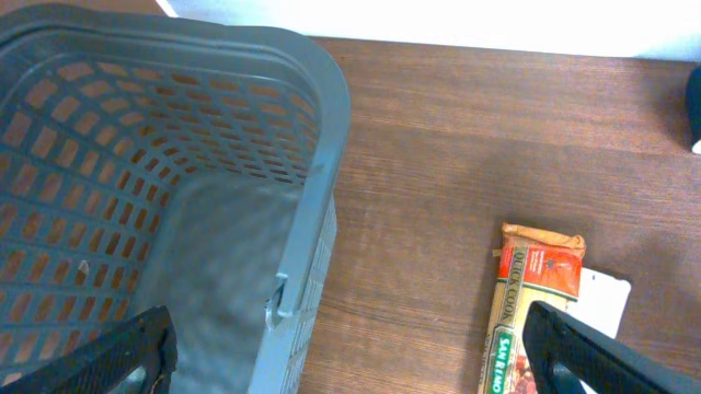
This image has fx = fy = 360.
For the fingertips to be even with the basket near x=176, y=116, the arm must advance 11.3 in.
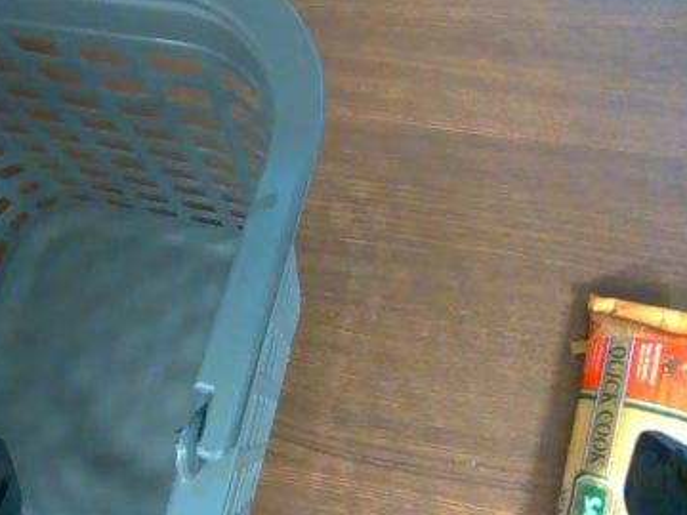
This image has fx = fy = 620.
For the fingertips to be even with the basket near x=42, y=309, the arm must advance 13.2 in.
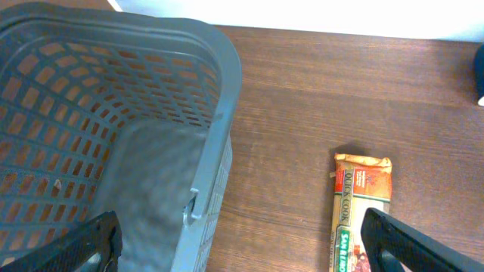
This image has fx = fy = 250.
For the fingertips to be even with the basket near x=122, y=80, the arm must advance 11.2 in.
